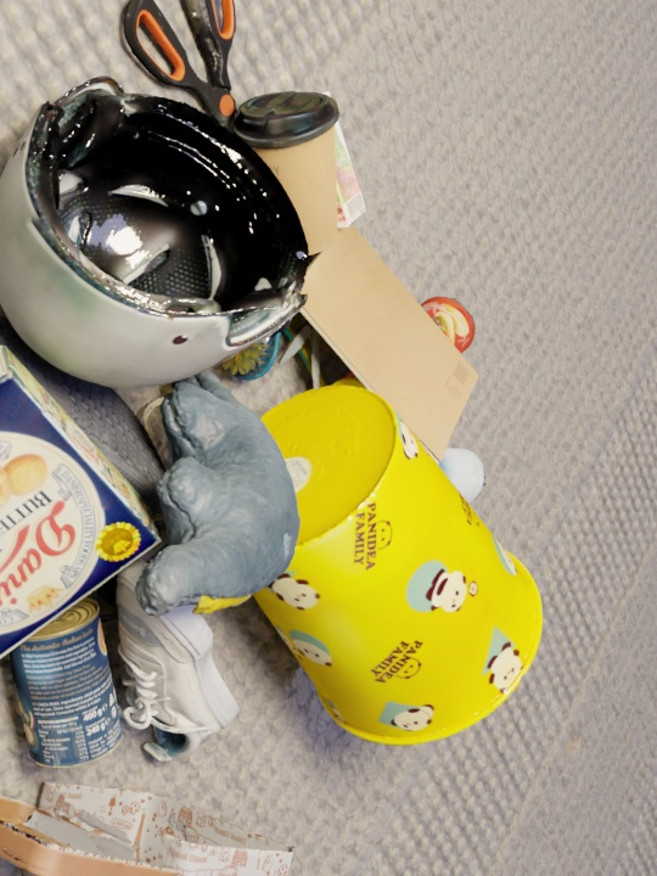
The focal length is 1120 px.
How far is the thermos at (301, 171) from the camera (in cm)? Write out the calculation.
Opposite edges: (245, 100), (331, 241)
Physical size across the line of sight ≈ 14.8 cm
Apparent size = sqrt((331 - 245)^2 + (241 - 100)^2) = 165 px
Distance = focal length * physical size / apparent size = 1120 * 14.8 / 165 = 100.5 cm
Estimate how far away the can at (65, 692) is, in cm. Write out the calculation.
Opposite edges: (66, 611), (95, 760)
Physical size across the line of sight ≈ 11.7 cm
Apparent size = sqrt((95 - 66)^2 + (760 - 611)^2) = 152 px
Distance = focal length * physical size / apparent size = 1120 * 11.7 / 152 = 86.2 cm
